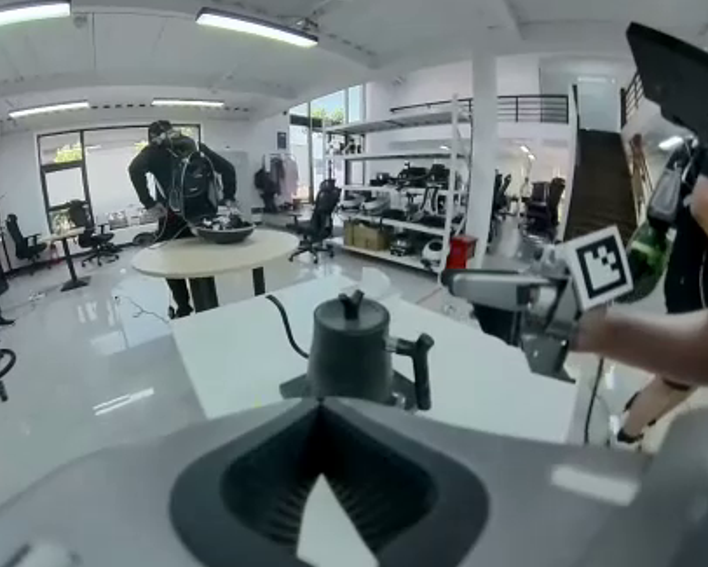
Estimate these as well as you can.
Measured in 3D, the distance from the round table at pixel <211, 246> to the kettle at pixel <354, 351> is 4 feet.
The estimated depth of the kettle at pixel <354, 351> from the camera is 1 foot.
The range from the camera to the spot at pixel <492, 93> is 8 feet.
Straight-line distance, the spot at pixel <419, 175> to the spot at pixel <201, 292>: 8 feet.
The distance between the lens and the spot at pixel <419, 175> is 9 feet.
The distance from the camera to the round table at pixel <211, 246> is 4 feet.
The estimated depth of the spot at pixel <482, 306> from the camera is 1 foot.
